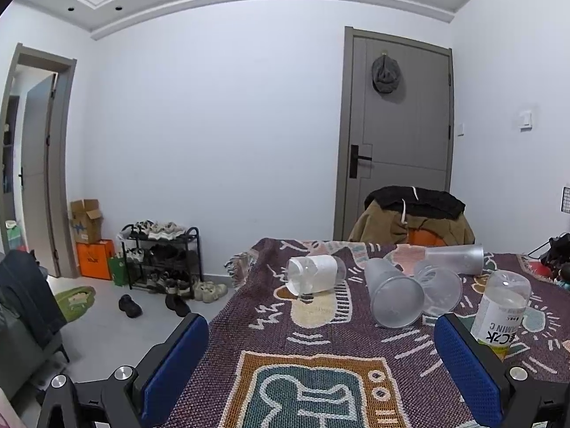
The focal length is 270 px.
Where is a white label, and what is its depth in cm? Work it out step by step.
Pixel: (319, 277)
Edge pixels: (323, 255), (324, 290)
Size in pixels = √((324 - 323)² + (290 - 255)²) = 35 px
Physical size ≈ 6.3 cm
Distance from the camera = focal length × physical size / size in pixels = 270 × 6.3 / 35 = 48.6 cm
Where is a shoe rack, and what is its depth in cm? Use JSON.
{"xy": [161, 254], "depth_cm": 173.9}
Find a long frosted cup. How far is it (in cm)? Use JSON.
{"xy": [456, 258], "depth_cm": 59.4}
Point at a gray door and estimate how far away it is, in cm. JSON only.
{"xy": [399, 128], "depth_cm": 175.8}
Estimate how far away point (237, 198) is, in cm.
184.6
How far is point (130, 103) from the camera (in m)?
1.59
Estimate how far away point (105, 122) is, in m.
1.61
